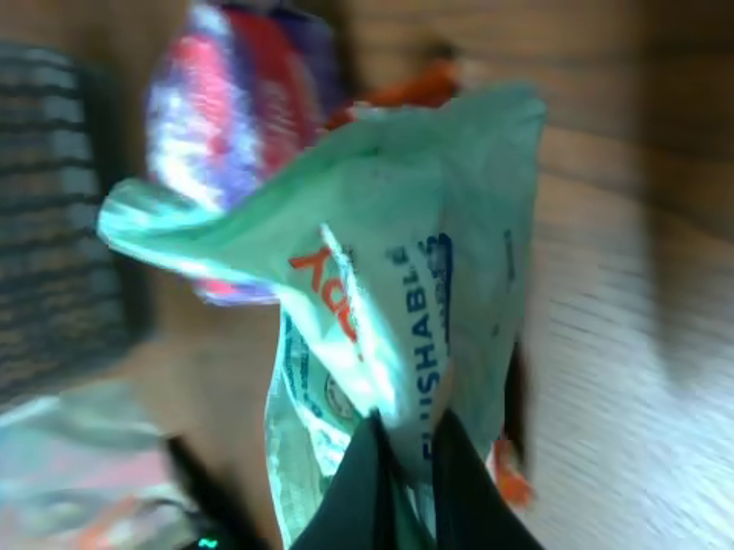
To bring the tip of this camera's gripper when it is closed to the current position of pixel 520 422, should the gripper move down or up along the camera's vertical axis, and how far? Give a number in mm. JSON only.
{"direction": "down", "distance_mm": 23}

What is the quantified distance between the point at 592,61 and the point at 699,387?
0.10m

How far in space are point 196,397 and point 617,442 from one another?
1.547 feet

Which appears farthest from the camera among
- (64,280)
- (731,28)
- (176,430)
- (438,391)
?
(176,430)

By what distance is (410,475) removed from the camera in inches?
2.82

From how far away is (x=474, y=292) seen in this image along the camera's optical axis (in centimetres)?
9.7

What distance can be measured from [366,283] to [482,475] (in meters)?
0.03

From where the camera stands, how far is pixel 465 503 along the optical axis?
0.201ft

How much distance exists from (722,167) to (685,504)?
10.2cm

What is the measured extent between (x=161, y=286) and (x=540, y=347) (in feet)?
1.51

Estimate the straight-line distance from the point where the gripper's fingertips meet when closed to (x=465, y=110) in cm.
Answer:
7.0

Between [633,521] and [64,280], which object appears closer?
[633,521]

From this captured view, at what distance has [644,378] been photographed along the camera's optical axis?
5.78 inches

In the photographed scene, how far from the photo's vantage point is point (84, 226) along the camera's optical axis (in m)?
0.53

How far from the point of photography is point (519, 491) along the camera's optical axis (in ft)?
0.64

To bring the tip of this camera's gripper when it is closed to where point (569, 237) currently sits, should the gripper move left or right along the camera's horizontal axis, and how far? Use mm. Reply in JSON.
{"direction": "right", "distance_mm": 59}

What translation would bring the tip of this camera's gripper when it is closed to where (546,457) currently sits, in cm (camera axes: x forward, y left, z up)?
(9.0, -6.3, -3.5)

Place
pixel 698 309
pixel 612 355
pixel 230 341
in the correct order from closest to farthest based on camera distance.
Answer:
pixel 698 309 < pixel 612 355 < pixel 230 341

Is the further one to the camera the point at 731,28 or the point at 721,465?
the point at 721,465

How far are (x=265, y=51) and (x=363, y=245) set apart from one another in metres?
0.16

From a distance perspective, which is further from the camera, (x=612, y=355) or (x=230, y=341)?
(x=230, y=341)

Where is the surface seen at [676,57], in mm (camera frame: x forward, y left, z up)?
(120, -79, 55)

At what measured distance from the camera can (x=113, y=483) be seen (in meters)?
1.07

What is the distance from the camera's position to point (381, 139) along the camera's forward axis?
3.59 inches

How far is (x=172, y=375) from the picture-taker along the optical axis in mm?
601

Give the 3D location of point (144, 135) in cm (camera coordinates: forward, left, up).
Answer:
(46.4, 20.2, 12.8)

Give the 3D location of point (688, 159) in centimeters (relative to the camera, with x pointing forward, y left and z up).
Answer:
(12.3, -8.4, 3.0)
